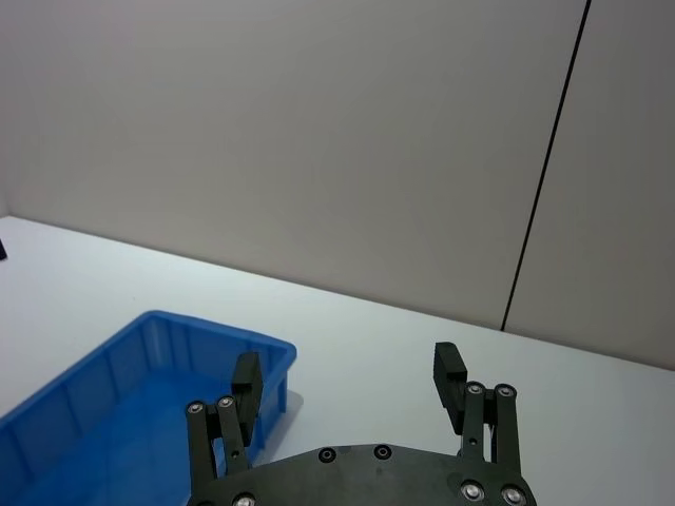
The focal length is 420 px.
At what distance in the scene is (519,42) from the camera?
1.466 feet

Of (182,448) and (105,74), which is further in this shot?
(105,74)

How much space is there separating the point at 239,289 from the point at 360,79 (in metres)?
0.350

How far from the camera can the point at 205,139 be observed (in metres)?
0.635

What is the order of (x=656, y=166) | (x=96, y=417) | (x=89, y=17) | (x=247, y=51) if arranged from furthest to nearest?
(x=89, y=17)
(x=247, y=51)
(x=656, y=166)
(x=96, y=417)

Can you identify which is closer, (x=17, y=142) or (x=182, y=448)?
(x=182, y=448)

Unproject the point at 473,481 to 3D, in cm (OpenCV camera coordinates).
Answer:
(3.3, 5.4, 9.8)

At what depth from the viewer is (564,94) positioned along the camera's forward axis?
452 mm

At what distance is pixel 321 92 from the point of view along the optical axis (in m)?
0.545

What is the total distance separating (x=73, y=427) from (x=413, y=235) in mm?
442

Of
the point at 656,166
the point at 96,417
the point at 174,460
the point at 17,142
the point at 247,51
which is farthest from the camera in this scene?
the point at 17,142

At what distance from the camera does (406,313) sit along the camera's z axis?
0.603m

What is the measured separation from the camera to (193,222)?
2.320 ft

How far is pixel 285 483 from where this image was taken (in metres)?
0.099

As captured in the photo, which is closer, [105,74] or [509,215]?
[509,215]

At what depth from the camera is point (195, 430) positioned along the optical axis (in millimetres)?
131

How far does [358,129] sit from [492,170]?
0.584 ft

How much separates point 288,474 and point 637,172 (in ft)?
1.676

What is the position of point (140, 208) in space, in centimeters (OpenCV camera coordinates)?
(-34.6, -8.1, 73.5)

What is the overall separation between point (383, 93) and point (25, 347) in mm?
538

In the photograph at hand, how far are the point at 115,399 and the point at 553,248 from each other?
52.6cm

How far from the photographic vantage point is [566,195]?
488 mm

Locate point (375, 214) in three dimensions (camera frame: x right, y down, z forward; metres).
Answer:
(0.057, -0.055, 0.586)
